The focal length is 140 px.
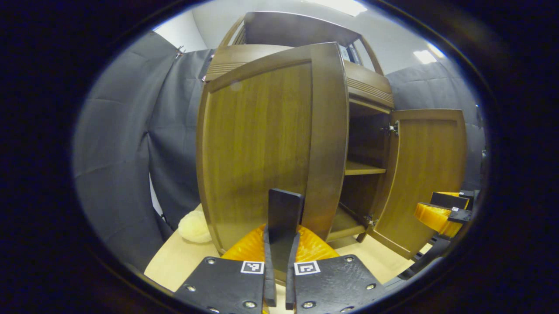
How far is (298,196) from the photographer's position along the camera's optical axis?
0.099 meters

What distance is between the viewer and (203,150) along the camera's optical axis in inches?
7.73

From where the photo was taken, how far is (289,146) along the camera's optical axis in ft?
0.421

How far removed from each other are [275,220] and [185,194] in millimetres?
1009

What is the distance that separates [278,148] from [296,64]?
0.338 feet

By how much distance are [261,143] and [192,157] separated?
85.1 cm

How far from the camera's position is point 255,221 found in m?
0.152

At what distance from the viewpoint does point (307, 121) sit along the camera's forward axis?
11.6cm

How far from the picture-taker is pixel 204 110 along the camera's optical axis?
0.191 metres

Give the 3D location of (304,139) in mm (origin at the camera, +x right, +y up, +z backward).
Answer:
(23, 20, -119)

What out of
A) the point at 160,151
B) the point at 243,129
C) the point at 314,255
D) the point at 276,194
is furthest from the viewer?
the point at 160,151

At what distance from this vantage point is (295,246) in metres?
0.084

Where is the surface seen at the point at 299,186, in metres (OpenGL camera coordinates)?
(0.019, -0.029, -0.123)

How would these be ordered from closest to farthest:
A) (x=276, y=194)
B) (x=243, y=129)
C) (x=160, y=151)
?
1. (x=276, y=194)
2. (x=243, y=129)
3. (x=160, y=151)

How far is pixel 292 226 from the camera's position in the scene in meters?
0.101

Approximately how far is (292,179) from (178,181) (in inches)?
38.96

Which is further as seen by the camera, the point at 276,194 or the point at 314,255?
the point at 276,194

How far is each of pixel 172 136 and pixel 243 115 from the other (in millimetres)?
889

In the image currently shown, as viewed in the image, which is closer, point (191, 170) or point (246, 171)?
point (246, 171)

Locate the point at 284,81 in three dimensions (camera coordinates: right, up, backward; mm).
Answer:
(5, 90, -121)

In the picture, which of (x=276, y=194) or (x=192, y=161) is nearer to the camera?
(x=276, y=194)

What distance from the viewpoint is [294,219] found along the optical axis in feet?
0.330

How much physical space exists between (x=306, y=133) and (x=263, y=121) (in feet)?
0.167
